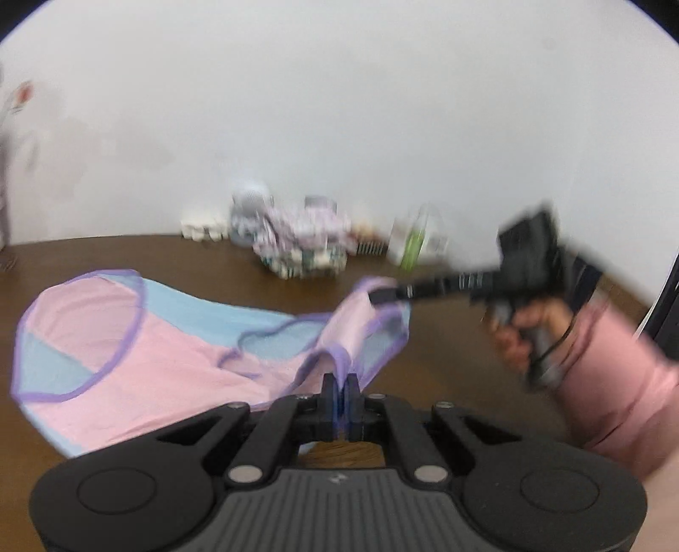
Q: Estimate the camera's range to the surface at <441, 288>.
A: 12 inches.
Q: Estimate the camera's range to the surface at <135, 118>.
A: 18 inches.
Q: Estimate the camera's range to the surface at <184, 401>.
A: 10 inches.
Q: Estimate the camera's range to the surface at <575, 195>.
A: 39 inches.
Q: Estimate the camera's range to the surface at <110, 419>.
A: 8 inches.
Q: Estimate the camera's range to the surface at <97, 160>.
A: 18 inches.
